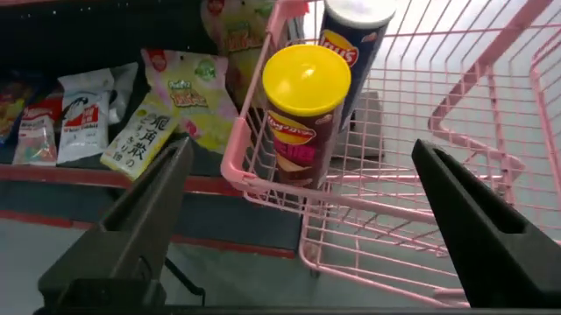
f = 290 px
Can you estimate how far the point at 127,232 is from the point at 130,61? Use cm. Leave out the unit.
79.0
Can you estimate how far the point at 107,47 is from the point at 31,202? Use cm. Leave out the unit.
84.7
Can you estimate how far the point at 138,199 is from the point at 287,172? Use cm. Leave out the unit.
25.5
From this vantage point, how far off is the point at 284,257? Use cm. Leave out the unit.
88.7
Tell me how far into the scene the point at 127,232 sits, measured from the camera. Use cm. Leave out the unit.
7.0
How far from the camera would you say the point at 130,61 is? Use cm. Leave out the unit.
73.2
